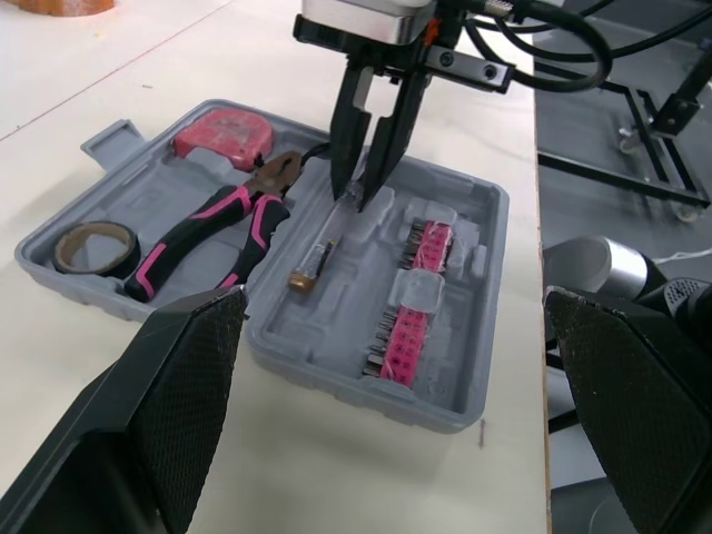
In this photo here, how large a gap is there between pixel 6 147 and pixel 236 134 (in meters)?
0.157

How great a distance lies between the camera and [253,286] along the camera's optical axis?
22.9 cm

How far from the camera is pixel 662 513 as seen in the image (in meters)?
0.063

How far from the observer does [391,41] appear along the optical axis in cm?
15.7

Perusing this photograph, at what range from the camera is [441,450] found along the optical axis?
199mm

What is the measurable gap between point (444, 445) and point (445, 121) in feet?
1.046

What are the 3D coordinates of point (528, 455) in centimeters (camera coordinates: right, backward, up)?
(8.1, -20.6, -9.0)

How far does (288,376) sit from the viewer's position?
209mm

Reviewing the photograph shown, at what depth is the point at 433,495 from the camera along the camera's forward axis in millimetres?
185

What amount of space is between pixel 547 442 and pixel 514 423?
19 mm

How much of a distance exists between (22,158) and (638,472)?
0.370m

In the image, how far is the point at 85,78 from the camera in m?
0.382

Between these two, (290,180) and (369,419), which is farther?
(290,180)

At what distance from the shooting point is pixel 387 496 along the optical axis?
0.596 feet

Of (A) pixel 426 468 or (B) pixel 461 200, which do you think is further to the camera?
(B) pixel 461 200

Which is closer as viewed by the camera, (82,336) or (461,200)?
(82,336)

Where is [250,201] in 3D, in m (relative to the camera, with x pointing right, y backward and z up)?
(-0.070, -0.285, 0.041)
